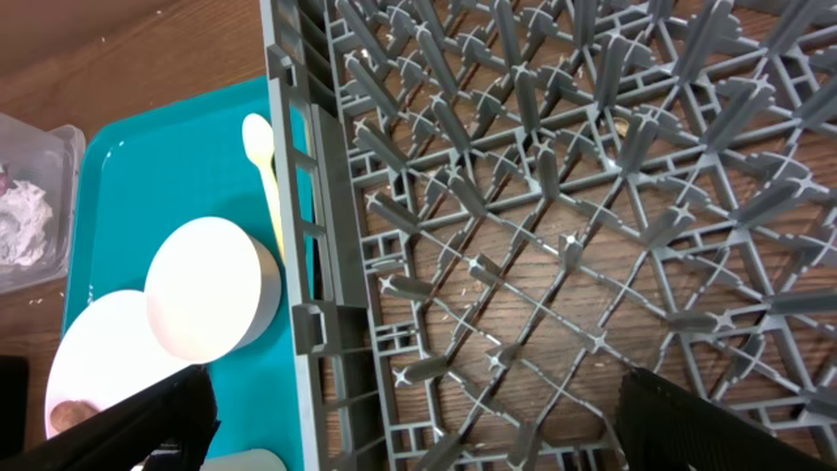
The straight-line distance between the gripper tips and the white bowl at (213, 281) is 0.347 meters.
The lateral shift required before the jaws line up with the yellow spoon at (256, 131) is 0.152 meters left.
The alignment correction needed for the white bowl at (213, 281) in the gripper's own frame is 0.186 meters left and 0.130 meters down.
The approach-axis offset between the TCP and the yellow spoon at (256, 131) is 0.332 meters.
